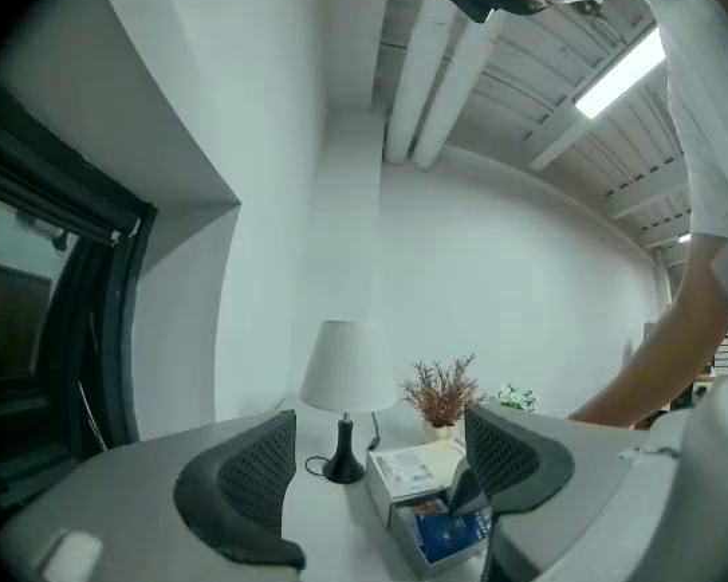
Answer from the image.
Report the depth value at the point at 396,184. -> Estimated at 1.384 metres.
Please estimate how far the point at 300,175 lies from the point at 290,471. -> The distance is about 1.021 metres.
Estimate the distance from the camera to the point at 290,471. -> It's roughly 0.069 metres from the lens.
